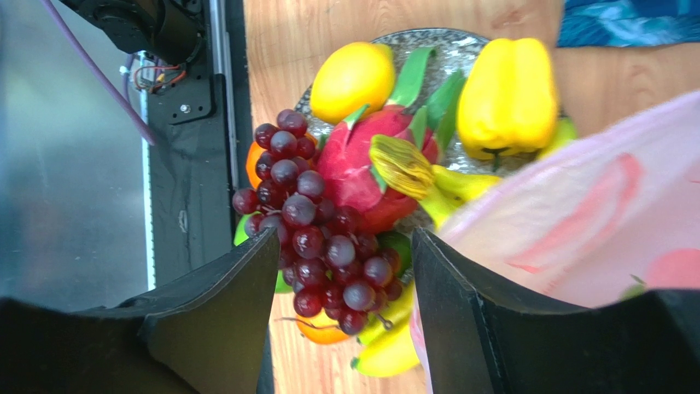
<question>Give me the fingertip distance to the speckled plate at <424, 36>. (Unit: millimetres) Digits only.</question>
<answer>258</answer>
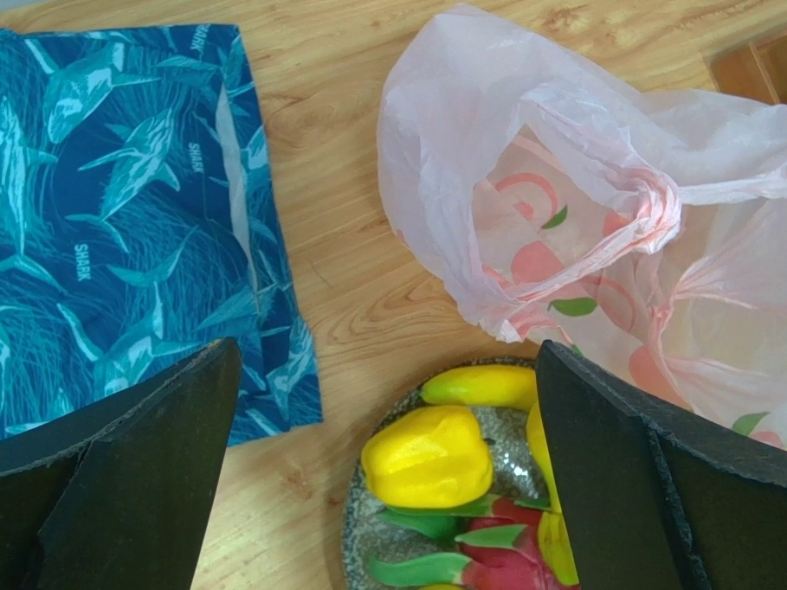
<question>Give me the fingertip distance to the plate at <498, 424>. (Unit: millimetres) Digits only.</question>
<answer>334</answer>
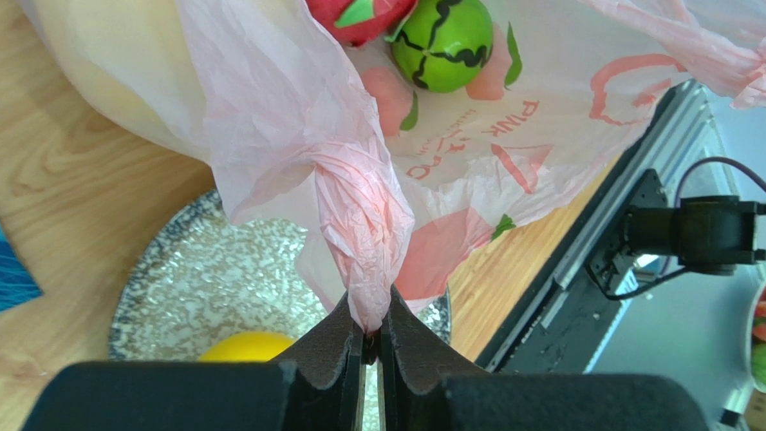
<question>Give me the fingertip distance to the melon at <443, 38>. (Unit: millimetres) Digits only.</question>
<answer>243</answer>
